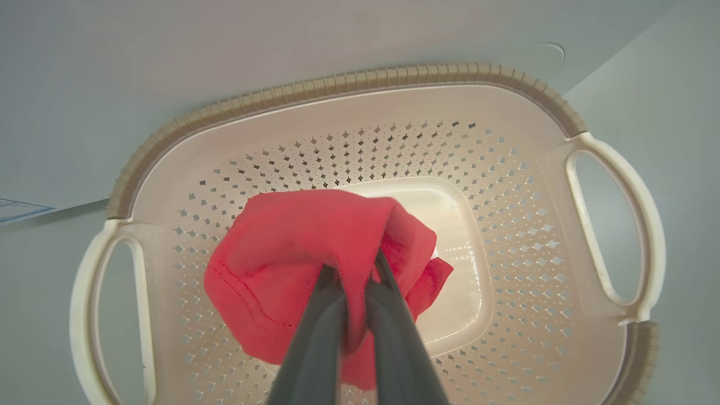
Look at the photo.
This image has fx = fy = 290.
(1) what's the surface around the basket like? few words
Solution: plain, smooth, grayish surface
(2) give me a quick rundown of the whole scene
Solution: Looking down at a beige plastic laundry-style basket with a cream handle at each end, on a plain grayish surface. A dark two-fingered gripper comes in from the bottom and is holding a crumpled red cloth over the basket.
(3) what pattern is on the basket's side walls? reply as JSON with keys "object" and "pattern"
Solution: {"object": "basket", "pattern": "rows of small diamond-shaped holes"}
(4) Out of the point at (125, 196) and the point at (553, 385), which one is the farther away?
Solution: point at (553, 385)
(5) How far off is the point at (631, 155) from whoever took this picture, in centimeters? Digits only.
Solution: 32
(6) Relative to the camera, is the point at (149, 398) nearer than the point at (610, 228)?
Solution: yes
